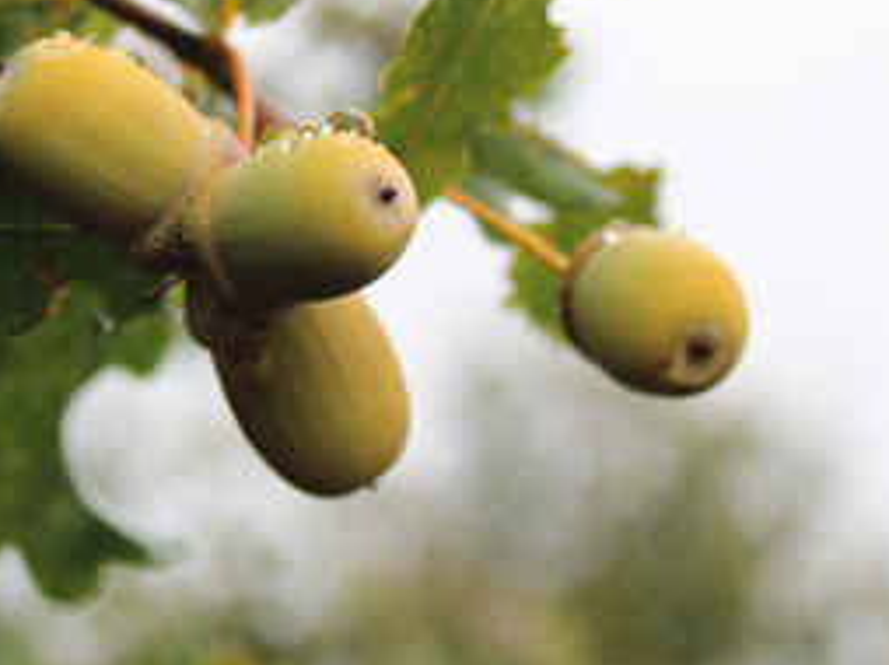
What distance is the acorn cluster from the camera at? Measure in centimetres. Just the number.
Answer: 14.3
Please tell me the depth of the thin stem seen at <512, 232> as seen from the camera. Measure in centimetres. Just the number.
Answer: 19.0
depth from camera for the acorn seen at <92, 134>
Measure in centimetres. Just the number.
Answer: 14.7
